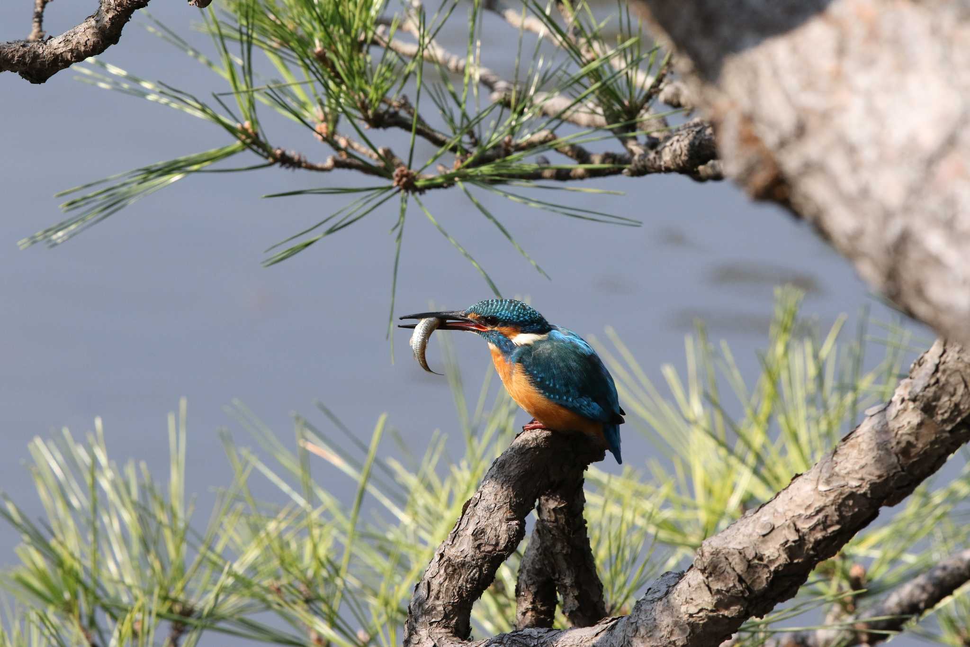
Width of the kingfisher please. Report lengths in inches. about 1.8 in
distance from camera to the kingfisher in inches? about 27.6 in
